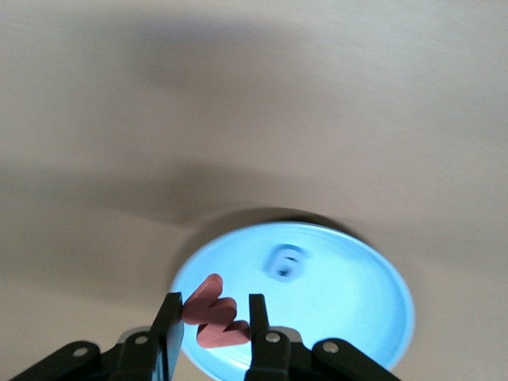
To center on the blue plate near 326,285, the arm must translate right.
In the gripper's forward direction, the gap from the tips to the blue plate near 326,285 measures 0.110 metres.
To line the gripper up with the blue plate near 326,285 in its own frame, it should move 0.088 metres to the right and 0.035 metres down.
